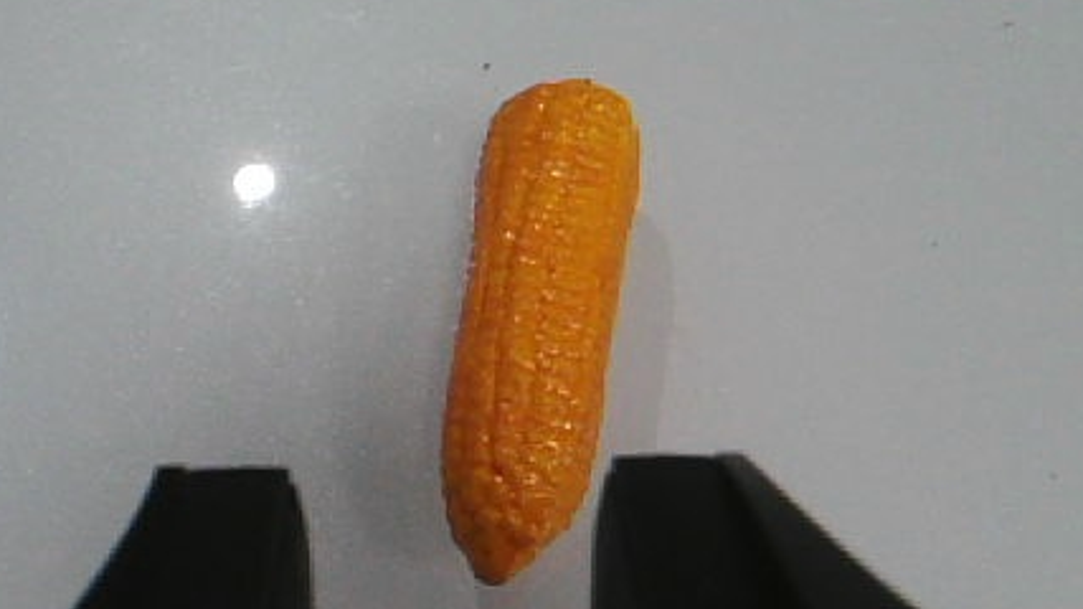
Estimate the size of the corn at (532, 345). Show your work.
Real size: about 13.4 cm
Edge pixels: (494, 581), (575, 80)
Size in the image = sqrt((575 - 494)^2 + (581 - 80)^2) = 508 px
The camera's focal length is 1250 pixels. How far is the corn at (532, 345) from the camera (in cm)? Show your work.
Distance from the camera = focal length * real size / size in the image = 1250 * 13.4 / 508 = 33.0 cm
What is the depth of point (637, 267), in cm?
36.1
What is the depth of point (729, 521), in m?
0.103
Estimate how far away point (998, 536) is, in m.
0.319
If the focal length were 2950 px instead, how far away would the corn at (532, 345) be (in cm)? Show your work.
Distance from the camera = focal length * real size / size in the image = 2950 * 13.4 / 508 = 77.8 cm
